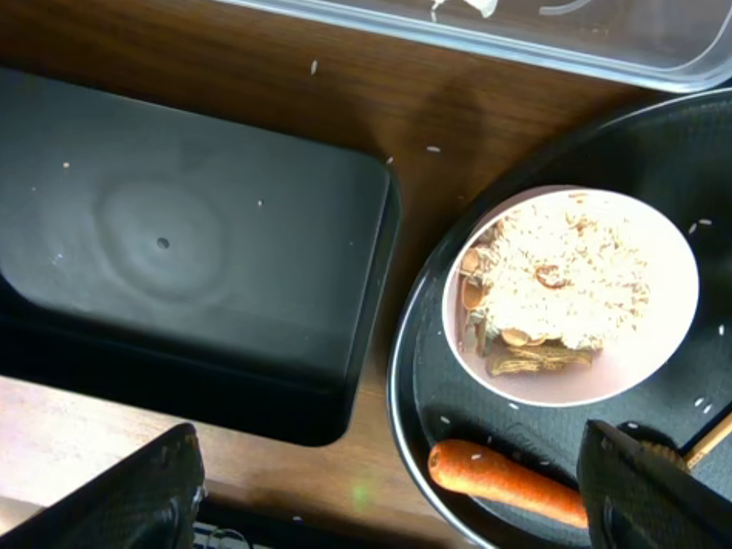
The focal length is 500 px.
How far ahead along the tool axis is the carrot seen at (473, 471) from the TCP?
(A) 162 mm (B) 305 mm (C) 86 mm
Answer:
(A)
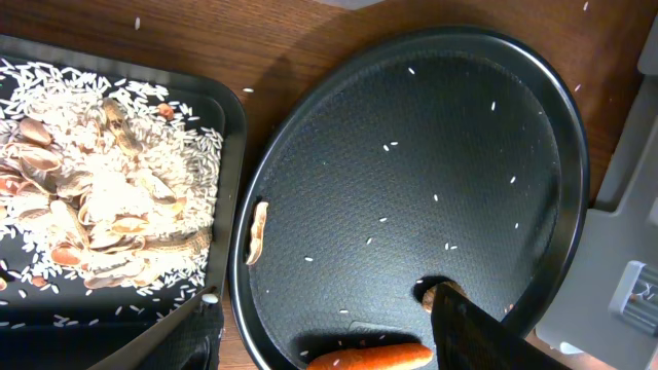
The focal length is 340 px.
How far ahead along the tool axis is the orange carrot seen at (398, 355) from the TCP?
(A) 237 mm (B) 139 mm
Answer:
(B)
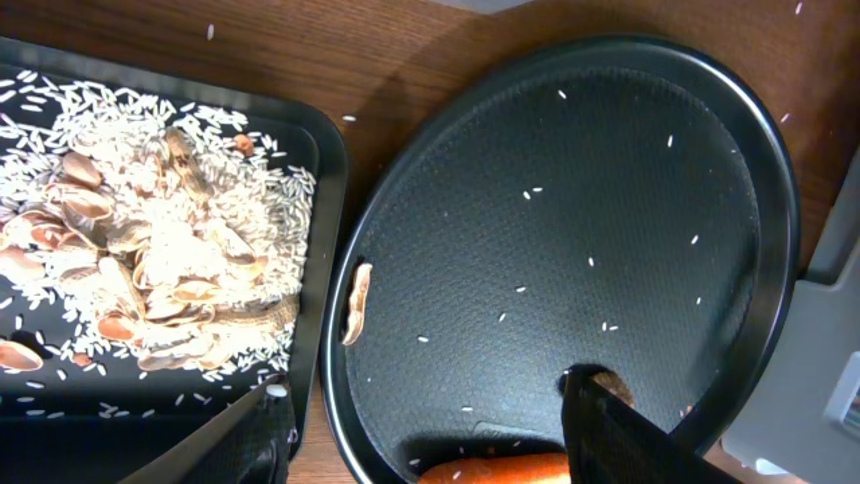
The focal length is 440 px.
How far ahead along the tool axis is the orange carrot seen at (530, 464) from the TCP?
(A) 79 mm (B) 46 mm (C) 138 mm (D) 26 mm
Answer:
(C)
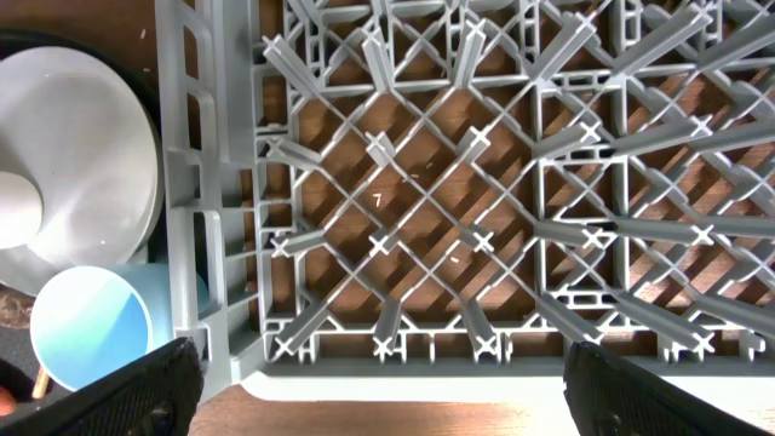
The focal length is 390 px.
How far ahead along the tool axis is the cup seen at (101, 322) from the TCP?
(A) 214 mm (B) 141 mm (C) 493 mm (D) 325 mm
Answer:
(B)
